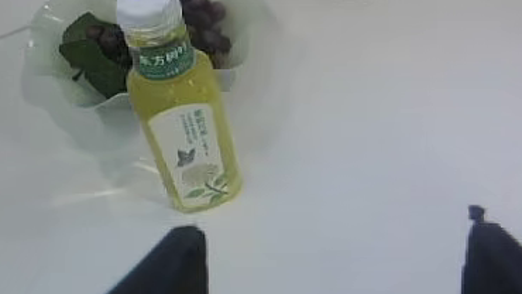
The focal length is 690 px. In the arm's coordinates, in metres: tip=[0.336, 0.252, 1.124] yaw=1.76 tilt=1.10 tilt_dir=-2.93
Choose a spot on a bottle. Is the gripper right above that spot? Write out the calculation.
Bottle: pixel (174, 89)
Going straight down, the gripper lands: below the image
Offset right in the image ~ -0.116 m
Offset up in the image ~ 0.259 m
Image right, in the arm's axes = (cos(yaw), sin(yaw)) = (cos(1.76), sin(1.76)) = (-0.188, 0.982)
Image up, in the arm's axes = (-sin(yaw), cos(yaw)) = (-0.982, -0.188)
Move = offset right * image right + offset up * image up = -0.116 * (-0.188, 0.982) + 0.259 * (-0.982, -0.188) = (-0.233, -0.163) m
Goal = tip + move = (0.336, 0.252) + (-0.233, -0.163) = (0.103, 0.089) m
Distance to move = sqrt((-0.233)**2 + (-0.163)**2) = 0.284 m
Lined up (within 0.02 m)? 0.284 >= 0.02, so no
